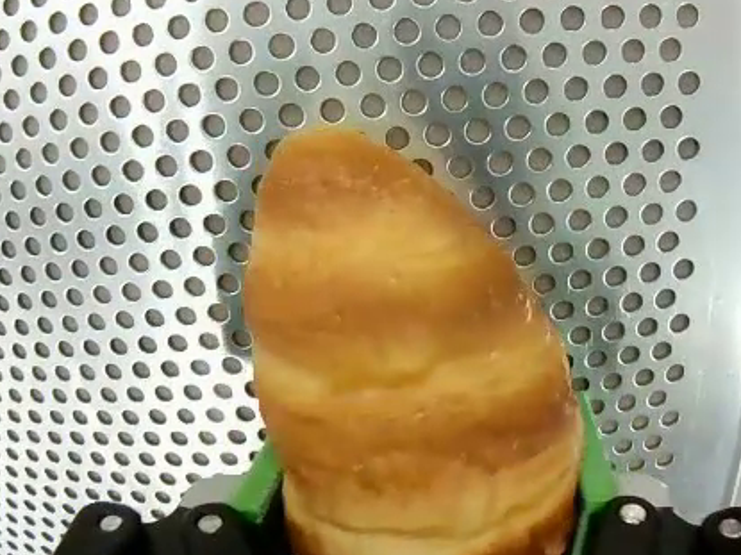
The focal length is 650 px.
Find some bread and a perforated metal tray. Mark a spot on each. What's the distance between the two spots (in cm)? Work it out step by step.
Bread: at (420, 409), depth ≈ 9.3 cm
Perforated metal tray: at (570, 4), depth ≈ 11.5 cm
Offset in the image plane ≈ 7.5 cm
Depth offset = 11.5 - 9.3 = 2.2 cm
Distance = sqrt(offset in the image plane^2 + depth offset^2) = sqrt(7.5^2 + 2.2^2) = 7.8 cm
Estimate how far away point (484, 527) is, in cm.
9.6
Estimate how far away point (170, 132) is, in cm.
12.4
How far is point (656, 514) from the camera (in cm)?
9.6
